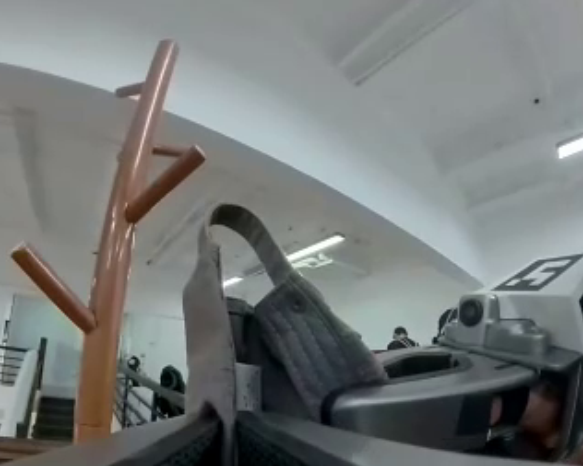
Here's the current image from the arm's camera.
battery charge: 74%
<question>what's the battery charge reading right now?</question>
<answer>the battery charge is at 74%.</answer>
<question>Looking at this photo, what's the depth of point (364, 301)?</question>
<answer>~4.90 m</answer>
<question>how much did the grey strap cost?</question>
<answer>i can't tell its price from a photo.</answer>
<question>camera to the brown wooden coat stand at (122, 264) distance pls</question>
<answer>~0.22 m</answer>
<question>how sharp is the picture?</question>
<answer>a bit soft and grainy</answer>
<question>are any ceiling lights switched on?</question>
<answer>yes, a few are lit</answer>
